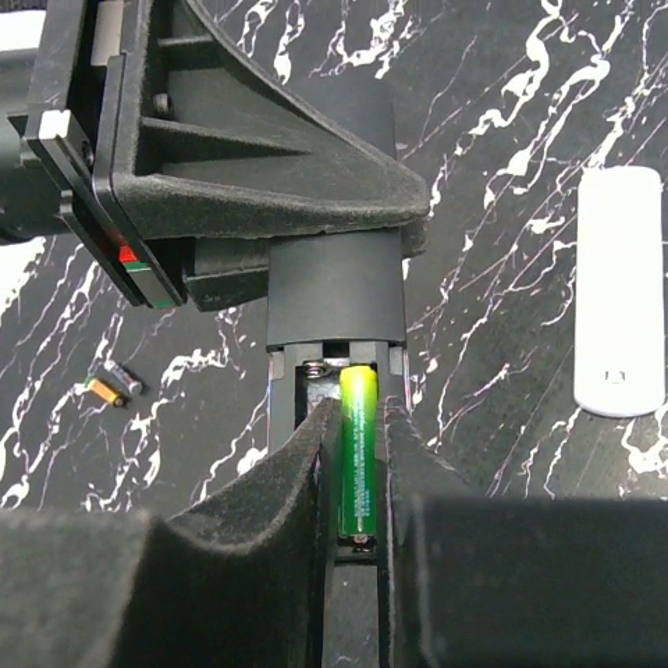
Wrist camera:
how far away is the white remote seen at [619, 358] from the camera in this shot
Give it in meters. It's roughly 0.312 meters from the lens.
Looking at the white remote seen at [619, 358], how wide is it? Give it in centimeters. Best guess: 4.5 centimeters.
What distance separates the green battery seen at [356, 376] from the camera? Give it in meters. Somewhere near 0.151 meters.
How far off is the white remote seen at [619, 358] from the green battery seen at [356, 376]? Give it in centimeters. 20.5 centimeters
